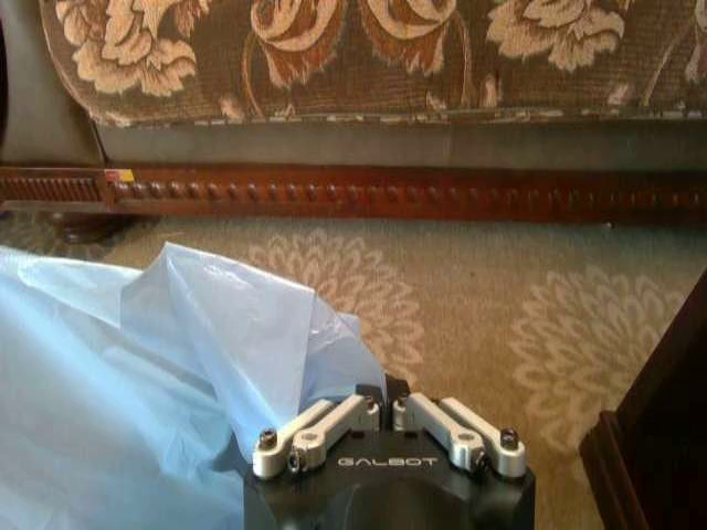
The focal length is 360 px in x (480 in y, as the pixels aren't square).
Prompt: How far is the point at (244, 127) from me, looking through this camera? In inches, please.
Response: 25 in.

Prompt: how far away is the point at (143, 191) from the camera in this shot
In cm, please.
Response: 71 cm.

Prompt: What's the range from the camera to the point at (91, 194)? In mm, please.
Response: 713 mm.

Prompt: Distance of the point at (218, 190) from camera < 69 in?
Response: Yep.

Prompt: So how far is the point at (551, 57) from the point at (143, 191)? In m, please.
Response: 0.74 m.

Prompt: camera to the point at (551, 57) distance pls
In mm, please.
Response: 499 mm.

